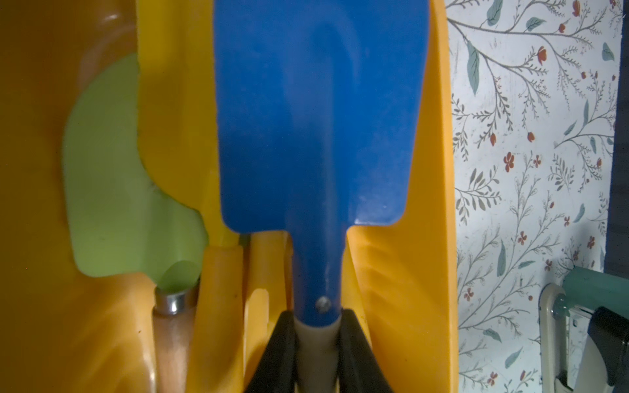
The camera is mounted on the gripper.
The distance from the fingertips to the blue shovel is 9.2cm.
